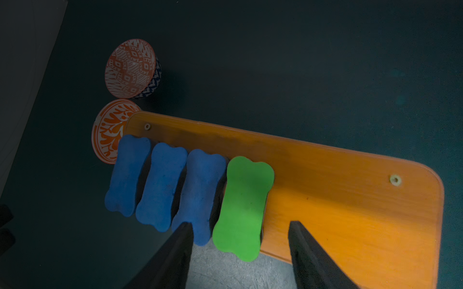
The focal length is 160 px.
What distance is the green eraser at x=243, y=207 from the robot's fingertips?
39 mm
